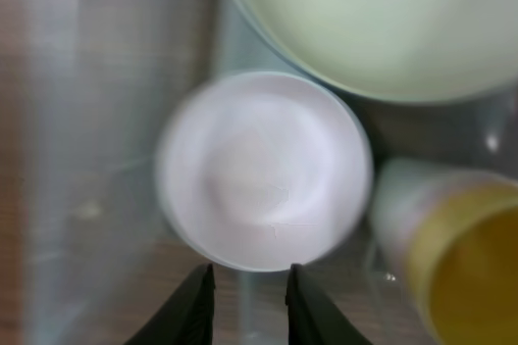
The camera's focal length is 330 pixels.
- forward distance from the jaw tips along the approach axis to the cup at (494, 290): 38 millimetres
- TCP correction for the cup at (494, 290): right: 111 millimetres, then down: 47 millimetres
